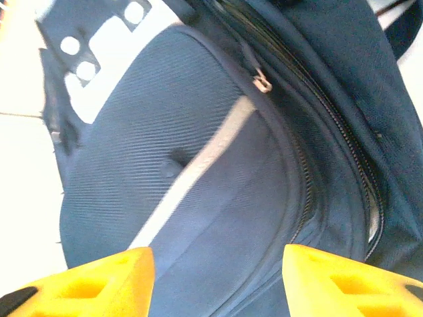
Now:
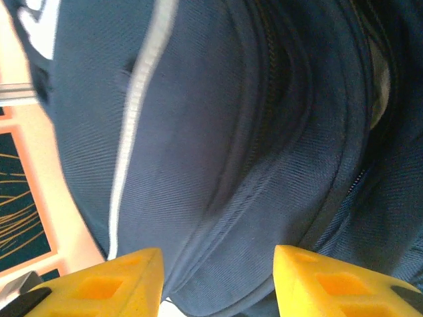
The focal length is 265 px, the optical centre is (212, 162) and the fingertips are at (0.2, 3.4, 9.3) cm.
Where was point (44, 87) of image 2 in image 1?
[68, 139]
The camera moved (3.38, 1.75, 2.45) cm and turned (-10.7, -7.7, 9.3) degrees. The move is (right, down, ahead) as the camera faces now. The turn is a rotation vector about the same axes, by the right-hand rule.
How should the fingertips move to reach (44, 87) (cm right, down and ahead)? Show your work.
Same point in image 1: (68, 139)
Lens distortion: small
Without the rotation = (68, 139) rotated by (10.7, 7.7, -9.3) degrees = (103, 111)
Shift in x = 103 - 44 = 59 px
Pixels from centre = 103 - 212 = -109 px
Depth = (focal length * move right - pixels from centre * move ahead) / shift = (265 * 3.38 - (-109) * 2.45) / 59 = (895.7 - (-267.05)) / 59 = 1162.75 / 59 = 19.7 cm
Right of the camera ~ -12.7 cm
Down from the camera ~ -5.6 cm
Offset = (right, down, depth) - fingertips = (-12.7, -5.6, 19.7) - (0.2, 3.4, 9.3) = (-12.9, -9.0, 10.4) cm
Between the fingers? no
